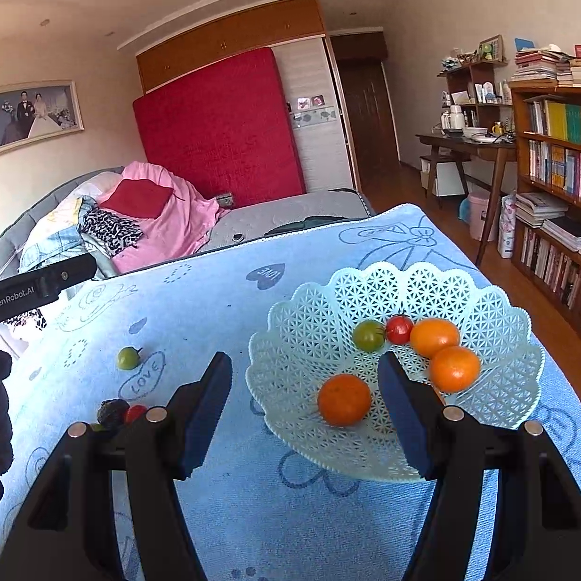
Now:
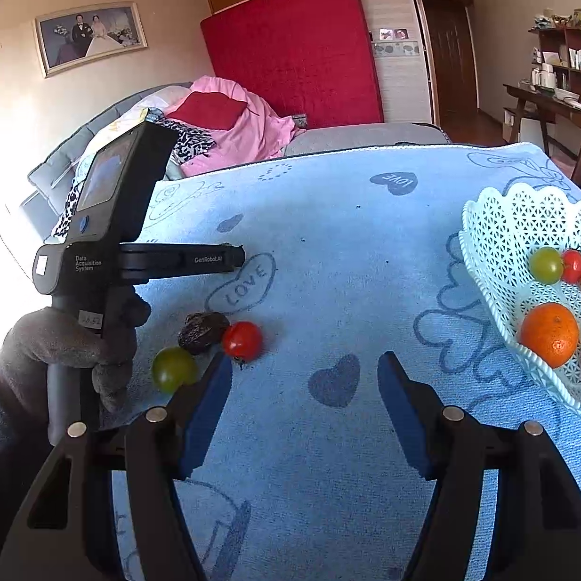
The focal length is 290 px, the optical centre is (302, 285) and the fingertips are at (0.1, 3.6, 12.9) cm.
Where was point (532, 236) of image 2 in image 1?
[361, 311]
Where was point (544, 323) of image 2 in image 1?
[326, 394]
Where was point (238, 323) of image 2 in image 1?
[134, 406]
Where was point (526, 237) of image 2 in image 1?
[353, 314]
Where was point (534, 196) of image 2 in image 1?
[360, 275]
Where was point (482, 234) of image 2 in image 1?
[298, 324]
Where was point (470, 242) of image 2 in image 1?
[276, 336]
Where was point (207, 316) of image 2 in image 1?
[113, 401]
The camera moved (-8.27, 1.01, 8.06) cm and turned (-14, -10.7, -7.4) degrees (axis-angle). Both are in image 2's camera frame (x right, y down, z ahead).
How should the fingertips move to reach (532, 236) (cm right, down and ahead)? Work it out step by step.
Same point in image 1: (361, 311)
Lens distortion: too large to triangulate
Depth by eye ≈ 18.3 cm
Right of the camera ≈ 19.3 cm
Down from the camera ≈ -4.0 cm
Offset = (right, down, depth) - fingertips = (19.3, -4.0, 18.3) - (0.1, 3.6, 12.9) = (19.2, -7.6, 5.4) cm
Would the fingertips close on that exact spot? no
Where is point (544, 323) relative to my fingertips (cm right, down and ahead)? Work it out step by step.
Same point in image 1: (326, 394)
Lens distortion: too large to triangulate
Depth by eye ≈ 11.4 cm
Right of the camera ≈ 13.0 cm
Down from the camera ≈ 2.1 cm
Offset = (right, down, depth) - fingertips = (13.0, 2.1, 11.4) - (0.1, 3.6, 12.9) = (12.9, -1.5, -1.5) cm
Would the fingertips close on that exact spot? no
